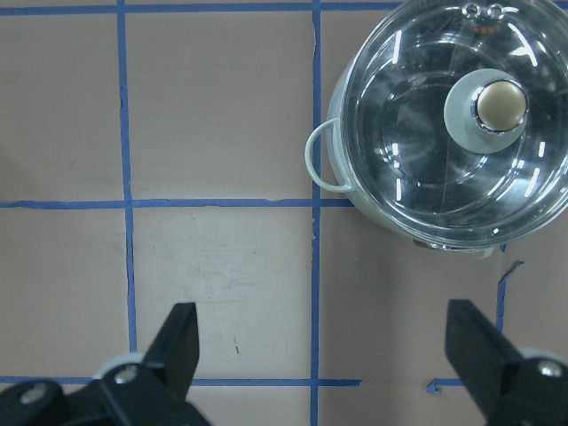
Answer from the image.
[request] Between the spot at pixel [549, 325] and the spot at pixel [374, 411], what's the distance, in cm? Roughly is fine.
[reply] 26
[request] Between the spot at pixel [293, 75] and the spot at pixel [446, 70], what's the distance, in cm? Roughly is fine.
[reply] 18
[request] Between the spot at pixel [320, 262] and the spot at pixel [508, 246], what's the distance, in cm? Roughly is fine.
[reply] 24
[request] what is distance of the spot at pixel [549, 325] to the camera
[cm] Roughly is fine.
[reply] 54
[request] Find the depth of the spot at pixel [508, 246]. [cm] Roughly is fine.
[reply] 53
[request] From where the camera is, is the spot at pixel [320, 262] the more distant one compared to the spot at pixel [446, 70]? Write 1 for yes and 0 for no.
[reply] 1
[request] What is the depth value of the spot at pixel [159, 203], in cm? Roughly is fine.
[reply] 53
